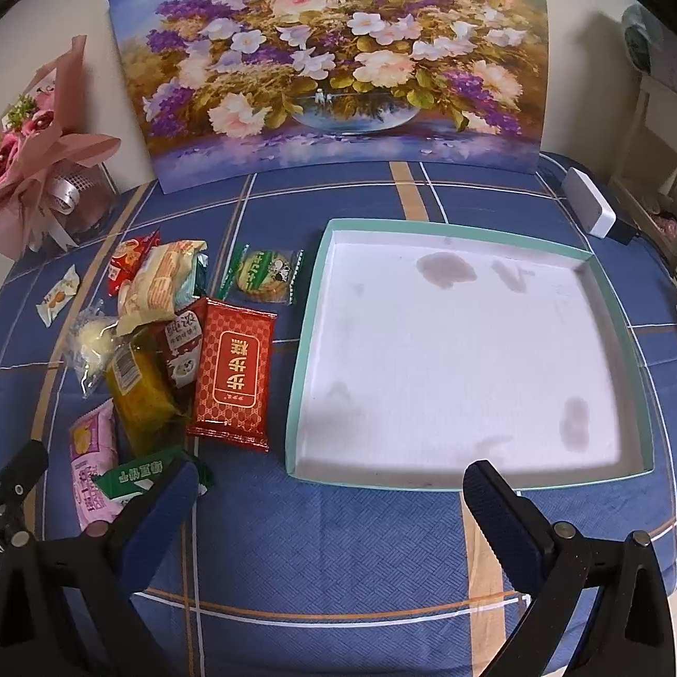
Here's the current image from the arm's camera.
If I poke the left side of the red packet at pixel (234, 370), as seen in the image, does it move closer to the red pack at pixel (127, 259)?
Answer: no
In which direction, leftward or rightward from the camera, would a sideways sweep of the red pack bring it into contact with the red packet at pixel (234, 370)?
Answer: rightward
